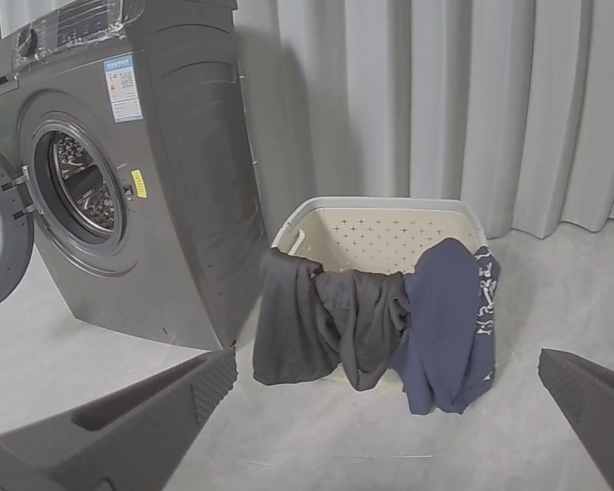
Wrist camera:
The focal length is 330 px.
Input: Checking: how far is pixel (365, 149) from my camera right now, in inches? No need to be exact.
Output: ~41 inches
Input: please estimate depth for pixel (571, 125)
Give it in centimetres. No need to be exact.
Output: ~76 centimetres
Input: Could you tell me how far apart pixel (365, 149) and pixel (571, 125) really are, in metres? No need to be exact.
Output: ~0.70 metres
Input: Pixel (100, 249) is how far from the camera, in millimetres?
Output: ~759 millimetres
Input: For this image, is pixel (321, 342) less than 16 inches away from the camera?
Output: No
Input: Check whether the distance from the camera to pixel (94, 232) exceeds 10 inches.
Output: Yes
